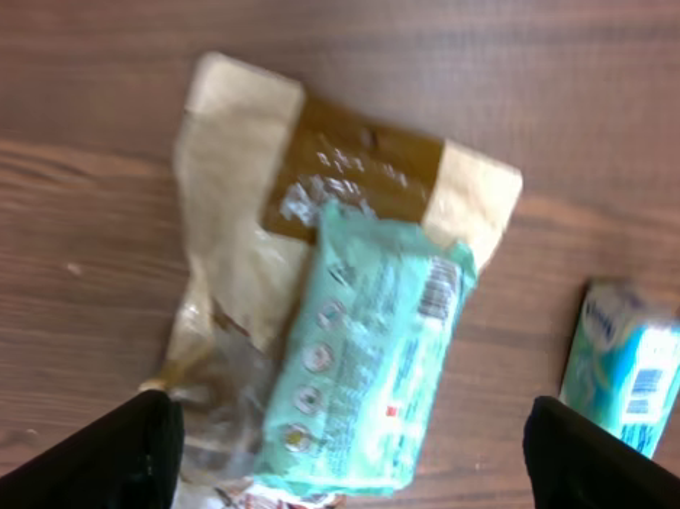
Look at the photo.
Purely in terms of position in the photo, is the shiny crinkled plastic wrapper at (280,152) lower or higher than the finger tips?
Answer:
higher
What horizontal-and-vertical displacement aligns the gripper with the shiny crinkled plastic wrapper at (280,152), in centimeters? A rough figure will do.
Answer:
left 3 centimetres; up 2 centimetres
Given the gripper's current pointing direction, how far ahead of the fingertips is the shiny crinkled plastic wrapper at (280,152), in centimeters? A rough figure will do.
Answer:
12 centimetres
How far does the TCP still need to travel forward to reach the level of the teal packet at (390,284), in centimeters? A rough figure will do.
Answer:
10 centimetres
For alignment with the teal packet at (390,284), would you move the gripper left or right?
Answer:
right
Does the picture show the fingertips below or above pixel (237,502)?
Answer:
above
